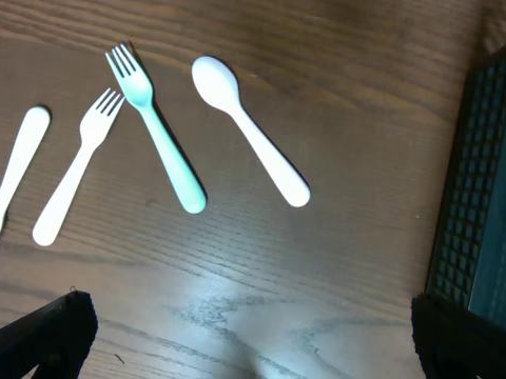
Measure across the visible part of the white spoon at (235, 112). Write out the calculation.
True size ≈ 16.0 cm
Edge pixels: (198, 58), (298, 206)
Apparent size = √((298 - 198)² + (206 - 58)²) = 179 px
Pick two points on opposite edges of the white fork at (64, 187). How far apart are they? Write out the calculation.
True size ≈ 16.0 cm
Edge pixels: (37, 242), (112, 91)
Apparent size = √((112 - 37)² + (242 - 91)²) = 169 px
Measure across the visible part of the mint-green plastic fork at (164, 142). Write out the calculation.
True size ≈ 16.7 cm
Edge pixels: (116, 46), (199, 212)
Apparent size = √((199 - 116)² + (212 - 46)²) = 186 px
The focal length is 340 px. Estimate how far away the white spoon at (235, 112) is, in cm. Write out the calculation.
Distance = focal length × true size / apparent size = 340 × 16.0 / 179 = 30.4 cm
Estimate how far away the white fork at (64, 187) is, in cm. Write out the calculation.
Distance = focal length × true size / apparent size = 340 × 16.0 / 169 = 32.2 cm
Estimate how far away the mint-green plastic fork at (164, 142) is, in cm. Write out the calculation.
Distance = focal length × true size / apparent size = 340 × 16.7 / 186 = 30.5 cm
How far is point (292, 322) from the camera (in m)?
0.32
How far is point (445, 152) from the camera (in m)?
0.30
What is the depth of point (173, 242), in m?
0.32
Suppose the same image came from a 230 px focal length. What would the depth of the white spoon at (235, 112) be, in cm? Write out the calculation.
Distance = focal length × true size / apparent size = 230 × 16.0 / 179 = 20.6 cm
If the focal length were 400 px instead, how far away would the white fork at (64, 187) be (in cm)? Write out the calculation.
Distance = focal length × true size / apparent size = 400 × 16.0 / 169 = 37.9 cm
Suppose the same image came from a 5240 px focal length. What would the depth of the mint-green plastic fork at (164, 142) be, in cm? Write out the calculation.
Distance = focal length × true size / apparent size = 5240 × 16.7 / 186 = 470.5 cm
